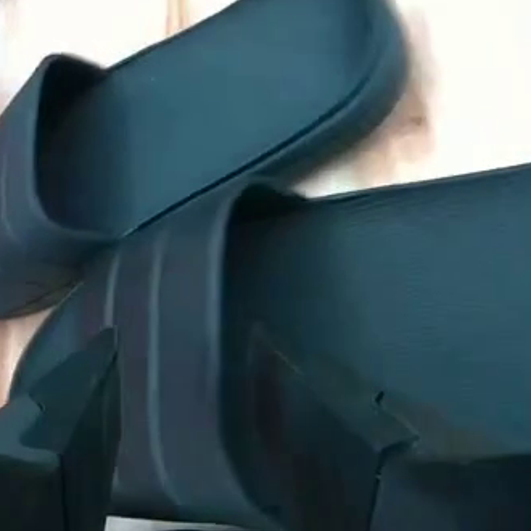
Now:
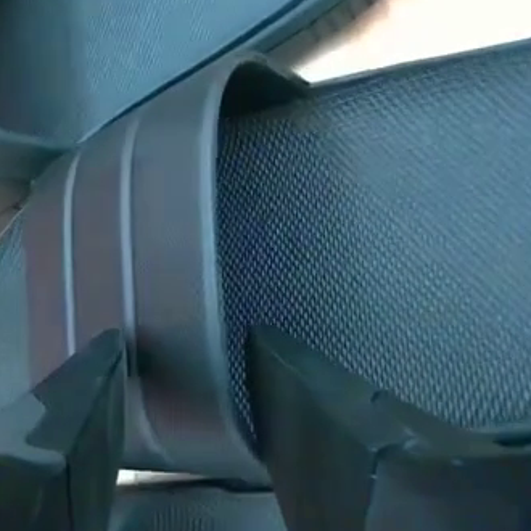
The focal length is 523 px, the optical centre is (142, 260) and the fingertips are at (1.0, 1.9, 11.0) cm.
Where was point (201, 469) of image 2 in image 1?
[208, 512]
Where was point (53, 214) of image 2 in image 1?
[99, 294]
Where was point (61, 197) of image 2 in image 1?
[106, 280]
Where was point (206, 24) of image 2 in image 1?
[226, 149]
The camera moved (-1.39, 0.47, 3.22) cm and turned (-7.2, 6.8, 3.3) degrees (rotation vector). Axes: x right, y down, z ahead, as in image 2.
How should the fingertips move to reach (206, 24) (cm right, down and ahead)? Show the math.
In image 1: (226, 149)
Lens distortion: small
Corrected for the turn = (226, 149) rotated by (7.2, -6.8, -3.3) degrees = (156, 77)
Disparity in y = 77 - 24 = 53 px
Pixels from centre = 77 - 260 = -183 px
Depth = (focal length · move down - pixels from centre · move ahead) / disparity = (523 · 0.47 - (-183) · 3.22) / 53 = (245.81 - (-589.26)) / 53 = 835.07 / 53 = 15.8 cm
Right of the camera = (x - centre x) · depth / focal length = (206 - 142) · 15.8 / 523 = 1.9 cm
Down from the camera = (y - centre y) · depth / focal length = (24 - 260) · 15.8 / 523 = -7.1 cm
Offset = (right, down, depth) - fingertips = (1.9, -7.1, 15.8) - (1.0, 1.9, 11.0) = (0.9, -9.0, 4.8) cm
Would the fingertips close on that exact spot? no
